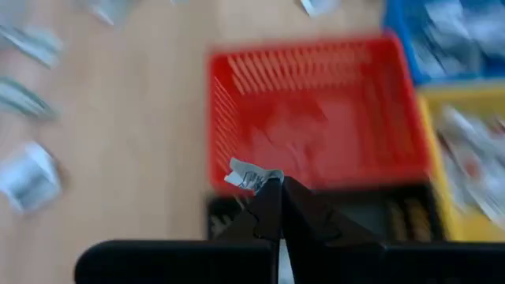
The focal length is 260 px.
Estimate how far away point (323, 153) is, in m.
0.232
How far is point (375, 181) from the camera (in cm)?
17.0
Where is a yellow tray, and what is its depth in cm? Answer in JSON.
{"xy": [477, 99], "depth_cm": 19.4}
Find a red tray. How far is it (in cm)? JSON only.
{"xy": [314, 117], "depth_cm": 24.2}
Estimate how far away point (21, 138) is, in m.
0.258
